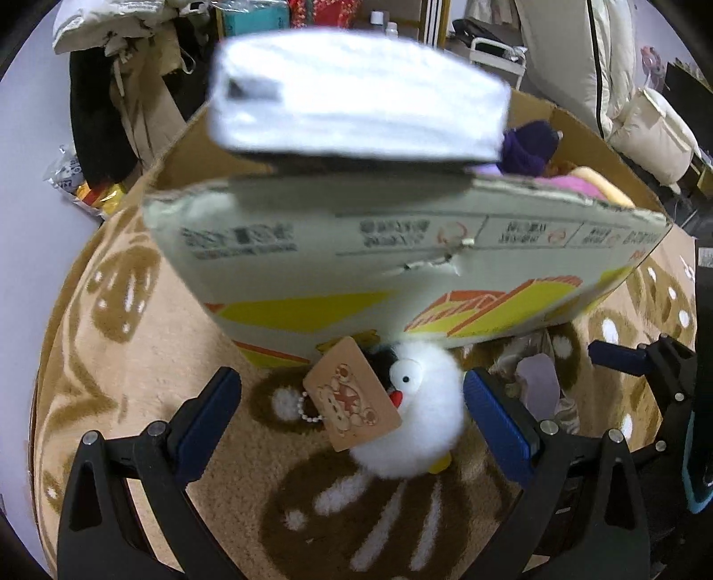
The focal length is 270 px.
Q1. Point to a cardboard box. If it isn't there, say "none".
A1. (x=401, y=268)

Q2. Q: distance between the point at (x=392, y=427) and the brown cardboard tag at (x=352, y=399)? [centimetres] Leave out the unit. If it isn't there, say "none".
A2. 1.9

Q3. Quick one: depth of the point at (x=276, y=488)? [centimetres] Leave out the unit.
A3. 10.6

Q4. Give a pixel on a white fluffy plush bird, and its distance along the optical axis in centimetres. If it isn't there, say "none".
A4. (x=412, y=417), 9.4 centimeters

